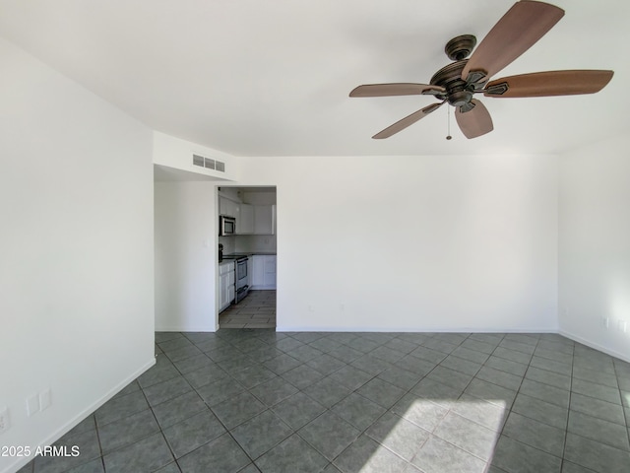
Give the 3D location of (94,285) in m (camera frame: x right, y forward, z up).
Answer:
(-1.82, 1.96, -0.40)

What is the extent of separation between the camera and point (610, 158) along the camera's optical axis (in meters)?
2.79

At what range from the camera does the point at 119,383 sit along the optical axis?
2.20 metres

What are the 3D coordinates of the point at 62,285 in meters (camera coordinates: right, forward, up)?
(-1.82, 1.71, -0.35)

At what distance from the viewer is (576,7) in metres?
1.13

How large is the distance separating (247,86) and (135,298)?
2249mm

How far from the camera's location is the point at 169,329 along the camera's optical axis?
3539mm

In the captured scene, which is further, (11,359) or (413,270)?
(413,270)

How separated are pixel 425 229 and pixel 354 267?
1.19 metres

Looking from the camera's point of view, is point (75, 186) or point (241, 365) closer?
point (75, 186)

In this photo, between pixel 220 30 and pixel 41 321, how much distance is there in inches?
84.5

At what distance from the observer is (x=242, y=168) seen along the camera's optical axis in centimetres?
352

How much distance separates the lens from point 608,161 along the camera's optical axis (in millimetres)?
2807

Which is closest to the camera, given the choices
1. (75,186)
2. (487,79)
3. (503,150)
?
(487,79)

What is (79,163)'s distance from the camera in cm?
182

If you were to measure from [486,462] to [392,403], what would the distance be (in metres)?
0.68

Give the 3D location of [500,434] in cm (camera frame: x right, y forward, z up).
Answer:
(136, 174, -144)

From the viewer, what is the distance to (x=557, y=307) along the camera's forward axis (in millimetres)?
3441

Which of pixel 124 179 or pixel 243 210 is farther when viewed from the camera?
pixel 243 210

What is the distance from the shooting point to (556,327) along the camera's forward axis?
345 centimetres

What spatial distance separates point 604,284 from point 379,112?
3451 millimetres

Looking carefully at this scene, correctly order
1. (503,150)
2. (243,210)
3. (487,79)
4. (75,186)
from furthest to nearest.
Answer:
(243,210) → (503,150) → (75,186) → (487,79)

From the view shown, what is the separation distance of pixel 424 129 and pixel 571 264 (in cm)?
287
